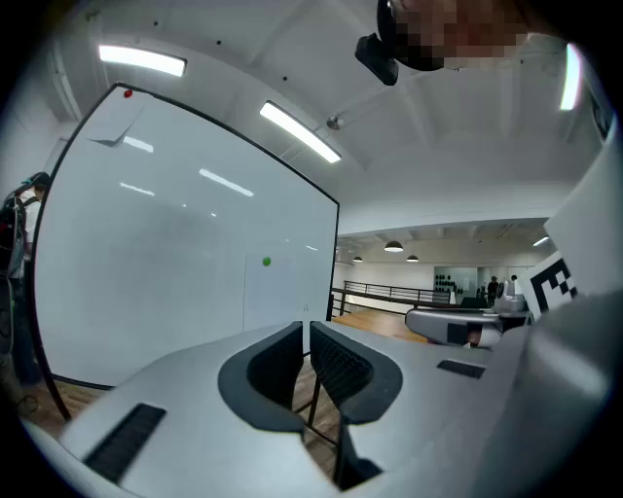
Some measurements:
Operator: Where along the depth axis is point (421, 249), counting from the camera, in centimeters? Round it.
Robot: 453 centimeters
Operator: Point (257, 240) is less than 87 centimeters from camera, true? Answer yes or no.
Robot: yes
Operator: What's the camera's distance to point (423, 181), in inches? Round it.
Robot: 88 inches
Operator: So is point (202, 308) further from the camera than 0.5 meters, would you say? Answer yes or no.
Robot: no
